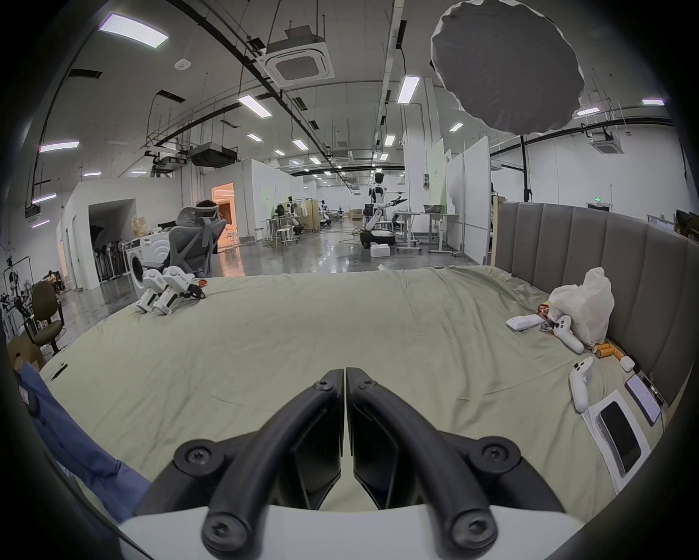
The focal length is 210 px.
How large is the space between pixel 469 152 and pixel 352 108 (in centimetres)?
492.0

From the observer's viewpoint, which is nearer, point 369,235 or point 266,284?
point 266,284

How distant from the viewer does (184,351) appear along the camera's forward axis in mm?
407

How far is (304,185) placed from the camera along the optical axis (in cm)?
675.2

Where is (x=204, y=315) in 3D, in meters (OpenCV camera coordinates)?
(-0.514, 0.123, 0.611)

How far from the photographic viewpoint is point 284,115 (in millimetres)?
4939

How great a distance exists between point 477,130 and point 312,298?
27.197 feet

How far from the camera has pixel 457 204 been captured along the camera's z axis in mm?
3210

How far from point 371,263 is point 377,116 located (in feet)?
18.475

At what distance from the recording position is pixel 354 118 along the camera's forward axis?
18.732 ft

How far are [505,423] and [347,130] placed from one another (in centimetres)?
842.3

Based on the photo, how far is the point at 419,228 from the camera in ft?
16.413

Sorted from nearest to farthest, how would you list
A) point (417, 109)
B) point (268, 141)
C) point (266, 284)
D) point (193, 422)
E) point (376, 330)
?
point (193, 422), point (376, 330), point (266, 284), point (417, 109), point (268, 141)

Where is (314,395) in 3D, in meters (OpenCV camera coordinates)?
(-0.014, 0.046, 0.075)

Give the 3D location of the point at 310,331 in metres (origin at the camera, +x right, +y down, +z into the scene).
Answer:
(-0.101, 0.132, 0.518)

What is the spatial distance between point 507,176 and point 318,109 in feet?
23.967

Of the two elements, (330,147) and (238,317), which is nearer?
(238,317)

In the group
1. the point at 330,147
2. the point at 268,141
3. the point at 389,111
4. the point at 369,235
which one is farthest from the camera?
the point at 330,147

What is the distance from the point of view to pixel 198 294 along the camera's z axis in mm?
756

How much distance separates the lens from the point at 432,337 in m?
0.453

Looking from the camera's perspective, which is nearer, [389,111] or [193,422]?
[193,422]

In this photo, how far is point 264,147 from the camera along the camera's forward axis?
6.170m

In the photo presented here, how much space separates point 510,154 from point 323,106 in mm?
7067
